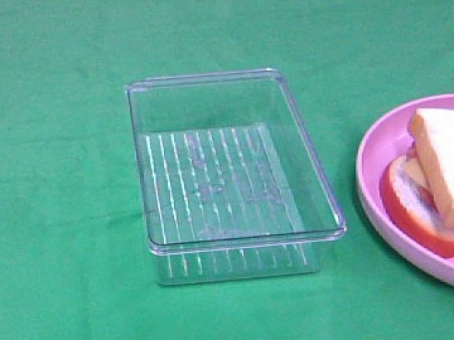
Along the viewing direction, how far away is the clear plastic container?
Around 51.2 cm.

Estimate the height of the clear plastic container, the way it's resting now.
Around 4.8 cm.

